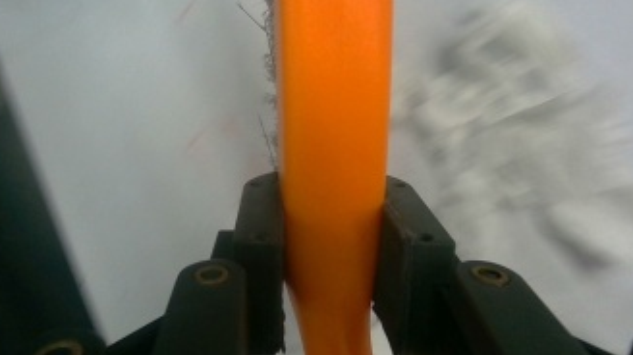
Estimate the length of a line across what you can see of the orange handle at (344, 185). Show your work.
Actual size ≈ 2.1 cm
Opposite edges: (282, 185), (383, 185)
Size in the image = 383 - 282 = 101 px
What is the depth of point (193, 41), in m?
0.238
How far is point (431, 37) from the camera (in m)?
0.216
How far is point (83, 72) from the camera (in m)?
0.245
